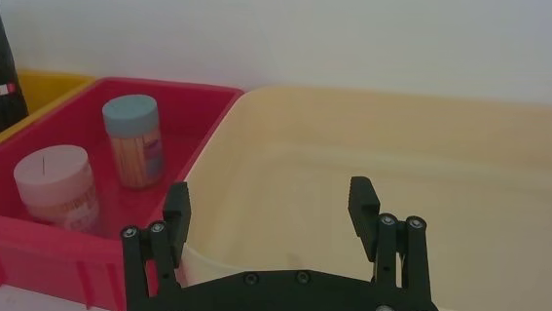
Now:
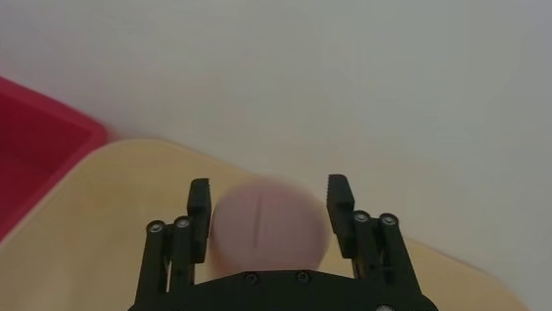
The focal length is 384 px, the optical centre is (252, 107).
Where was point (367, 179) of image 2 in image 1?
[434, 65]
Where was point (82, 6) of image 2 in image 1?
[210, 17]
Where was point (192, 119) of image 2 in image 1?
[297, 68]
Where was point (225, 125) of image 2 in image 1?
[321, 63]
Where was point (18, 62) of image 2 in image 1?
[172, 75]
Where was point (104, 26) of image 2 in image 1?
[226, 25]
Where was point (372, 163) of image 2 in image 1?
[432, 50]
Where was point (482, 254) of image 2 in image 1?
[546, 92]
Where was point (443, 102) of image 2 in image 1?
out of view
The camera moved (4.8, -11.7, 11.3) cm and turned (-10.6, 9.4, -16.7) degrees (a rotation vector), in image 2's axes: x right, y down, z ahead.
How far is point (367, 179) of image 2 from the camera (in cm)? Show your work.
Match in image 1: (434, 65)
Lens distortion: small
With the camera's turn undone = (434, 65) rotated by (10.6, -9.4, 16.7) degrees = (380, 41)
Parallax in y = 41 - 179 = -138 px
Pixels from centre = 41 - 107 = -66 px
Depth = (focal length * move down - pixels from centre * move ahead) / parallax = (384 * (-11.7) - (-66) * 11.3) / (-138) = (-4492.8 - (-745.8)) / (-138) = -3747 / (-138) = 27.2 cm
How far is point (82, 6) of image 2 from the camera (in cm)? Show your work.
Match in image 1: (210, 17)
Lens distortion: small
With the camera's turn undone = (210, 17) rotated by (10.6, -9.4, 16.7) degrees = (182, -84)
Parallax in x = 182 - 82 = 100 px
Pixels from centre = 182 - 252 = -70 px
Depth = (focal length * move right - pixels from centre * move ahead) / parallax = (384 * 4.8 - (-70) * 11.3) / 100 = (1843.2 - (-791)) / 100 = 2634.2 / 100 = 26.3 cm
